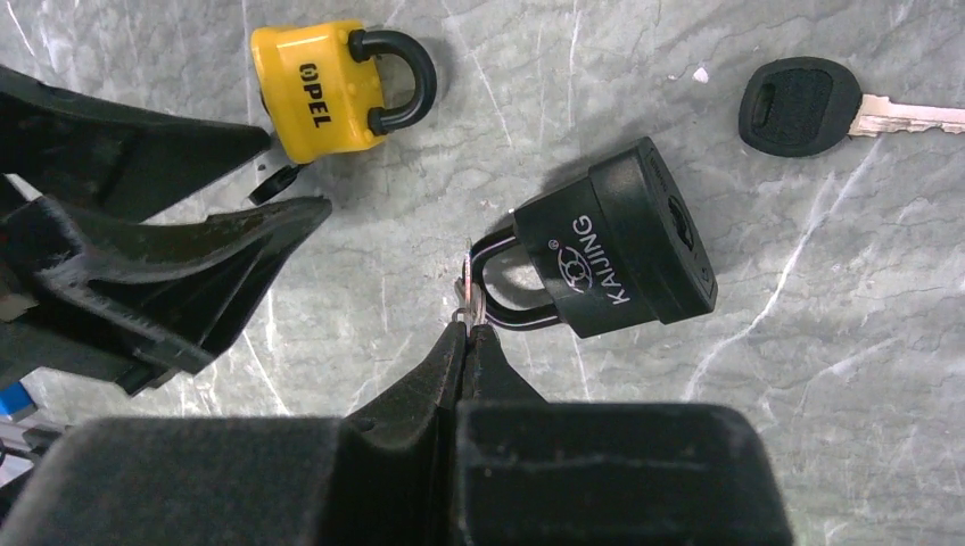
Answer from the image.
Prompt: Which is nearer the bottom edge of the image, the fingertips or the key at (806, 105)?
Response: The fingertips

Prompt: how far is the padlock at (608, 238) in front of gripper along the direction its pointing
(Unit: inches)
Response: 0.9 in

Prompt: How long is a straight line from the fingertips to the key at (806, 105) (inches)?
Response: 4.5 in

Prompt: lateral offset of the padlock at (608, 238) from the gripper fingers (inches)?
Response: Right: 1.6 in

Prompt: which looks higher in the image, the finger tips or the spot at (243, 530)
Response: The finger tips

